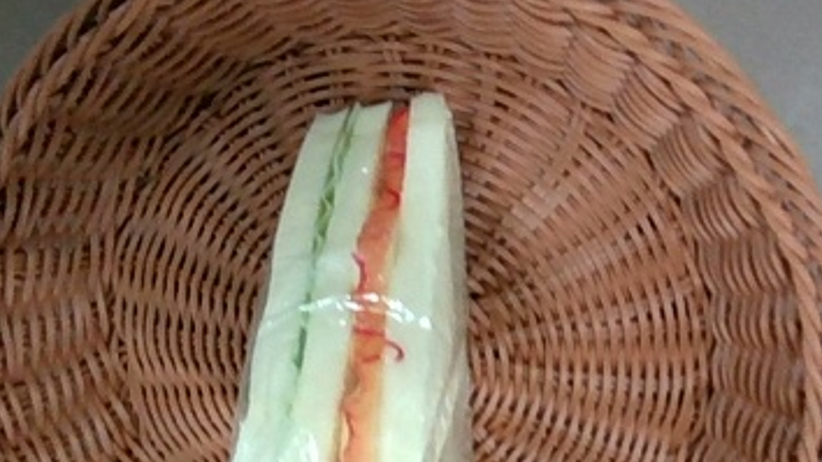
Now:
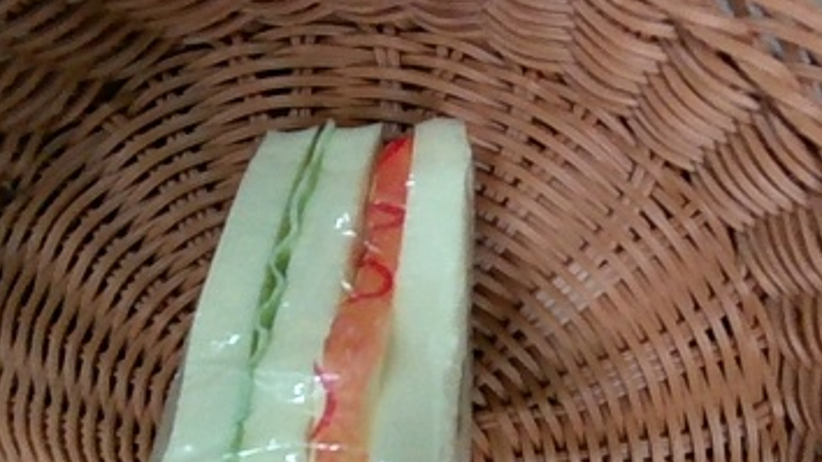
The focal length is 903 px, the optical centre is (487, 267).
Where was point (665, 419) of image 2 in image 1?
[613, 292]
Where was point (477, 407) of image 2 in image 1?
[475, 293]
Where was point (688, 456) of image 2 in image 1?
[633, 319]
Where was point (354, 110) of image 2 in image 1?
[373, 95]
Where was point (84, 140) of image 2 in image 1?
[192, 137]
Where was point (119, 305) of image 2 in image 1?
[224, 250]
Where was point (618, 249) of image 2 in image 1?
[565, 173]
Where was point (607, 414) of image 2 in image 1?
[570, 292]
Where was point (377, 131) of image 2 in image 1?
[388, 106]
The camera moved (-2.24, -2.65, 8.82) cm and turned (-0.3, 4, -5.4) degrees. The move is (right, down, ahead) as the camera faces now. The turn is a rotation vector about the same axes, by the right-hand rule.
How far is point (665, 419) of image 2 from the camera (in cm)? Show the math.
Same point in image 1: (613, 292)
Lens distortion: small
Without the rotation = (613, 292) rotated by (0.3, -4, 5.4) degrees = (547, 296)
Parallax in y = 296 - 419 = -123 px
Pixels from centre = 296 - 267 = 29 px
Depth = (focal length * move down - pixels from centre * move ahead) / parallax = (903 * (-2.65) - 29 * 8.82) / (-123) = (-2392.95 - 255.78) / (-123) = -2648.73 / (-123) = 21.5 cm
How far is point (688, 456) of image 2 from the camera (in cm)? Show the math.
Same point in image 1: (633, 319)
Lens distortion: small
Without the rotation = (633, 319) rotated by (0.3, -4, 5.4) degrees = (564, 324)
Parallax in y = 324 - 456 = -132 px
Pixels from centre = 324 - 267 = 57 px
Depth = (focal length * move down - pixels from centre * move ahead) / parallax = (903 * (-2.65) - 57 * 8.82) / (-132) = (-2392.95 - 502.74) / (-132) = -2895.69 / (-132) = 21.9 cm
